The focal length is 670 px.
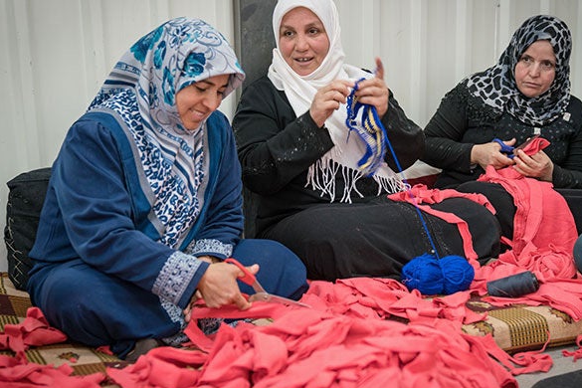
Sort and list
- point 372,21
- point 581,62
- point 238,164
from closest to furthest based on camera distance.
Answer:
point 238,164
point 372,21
point 581,62

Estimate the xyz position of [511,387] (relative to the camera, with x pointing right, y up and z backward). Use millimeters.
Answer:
(561, -491, -1704)

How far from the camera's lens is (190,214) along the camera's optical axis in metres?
2.05

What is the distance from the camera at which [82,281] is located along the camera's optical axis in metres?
1.80

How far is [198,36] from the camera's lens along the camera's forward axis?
1.87 m

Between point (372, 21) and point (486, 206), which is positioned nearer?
point (486, 206)

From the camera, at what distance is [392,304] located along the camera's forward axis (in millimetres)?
2113

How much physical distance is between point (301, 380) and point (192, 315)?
53 cm

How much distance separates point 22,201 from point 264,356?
4.00 feet

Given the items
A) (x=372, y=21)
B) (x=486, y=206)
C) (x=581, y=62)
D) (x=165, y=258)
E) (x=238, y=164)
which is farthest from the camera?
(x=581, y=62)

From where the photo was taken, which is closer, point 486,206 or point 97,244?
point 97,244

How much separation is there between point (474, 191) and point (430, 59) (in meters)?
1.01

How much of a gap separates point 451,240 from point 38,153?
5.23 ft

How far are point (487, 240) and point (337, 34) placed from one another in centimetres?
100

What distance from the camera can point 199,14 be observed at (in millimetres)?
2851

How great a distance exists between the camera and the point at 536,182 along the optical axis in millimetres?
2742

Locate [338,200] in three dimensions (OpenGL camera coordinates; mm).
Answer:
(185, -25, -2612)

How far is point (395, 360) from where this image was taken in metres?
1.51

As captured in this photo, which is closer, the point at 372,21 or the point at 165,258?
the point at 165,258

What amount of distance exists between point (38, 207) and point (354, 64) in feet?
5.39

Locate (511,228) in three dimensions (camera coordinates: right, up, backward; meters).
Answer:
(0.89, -0.14, -2.70)

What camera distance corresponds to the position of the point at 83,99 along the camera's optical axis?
265cm

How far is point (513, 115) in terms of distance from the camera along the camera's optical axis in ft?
9.92
